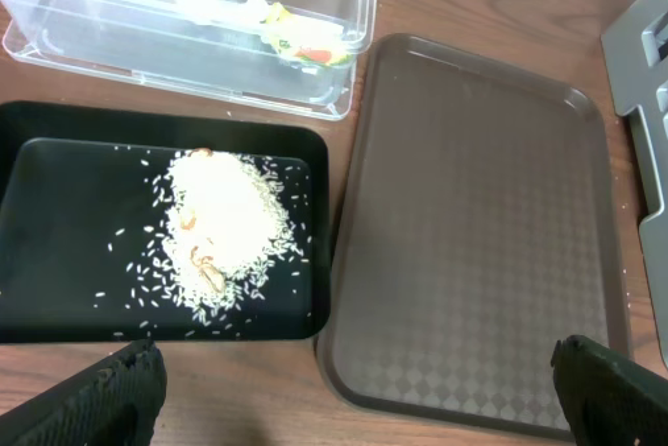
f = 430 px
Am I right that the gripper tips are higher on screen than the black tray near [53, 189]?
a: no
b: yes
a: no
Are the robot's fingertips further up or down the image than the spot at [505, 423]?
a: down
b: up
b: up
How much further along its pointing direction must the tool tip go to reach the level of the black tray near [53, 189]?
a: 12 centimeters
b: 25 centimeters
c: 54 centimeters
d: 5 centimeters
b: 25 centimeters
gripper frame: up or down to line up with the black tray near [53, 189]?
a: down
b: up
a: down
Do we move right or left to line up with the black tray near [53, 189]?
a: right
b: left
b: left
